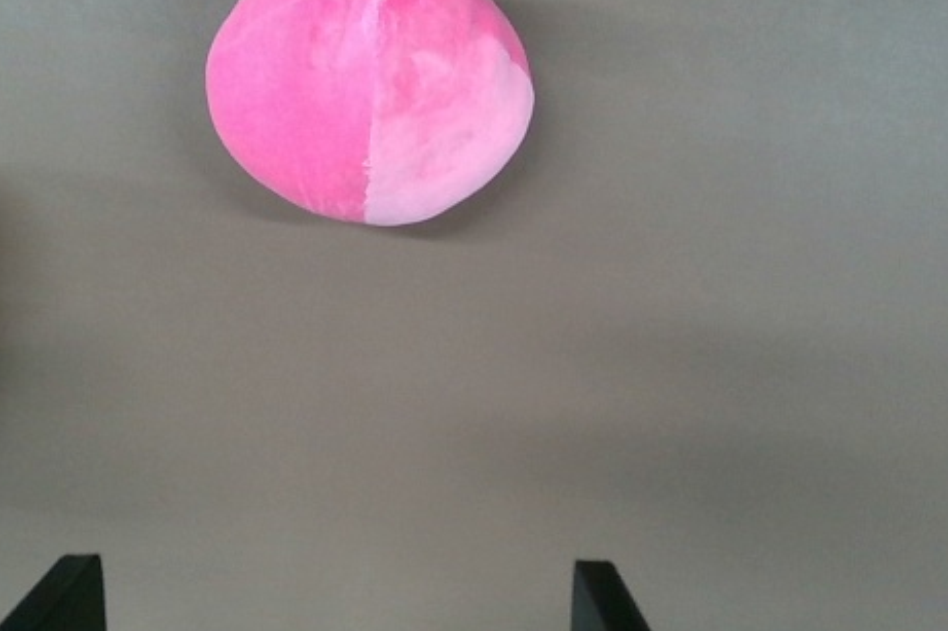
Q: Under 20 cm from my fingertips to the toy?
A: no
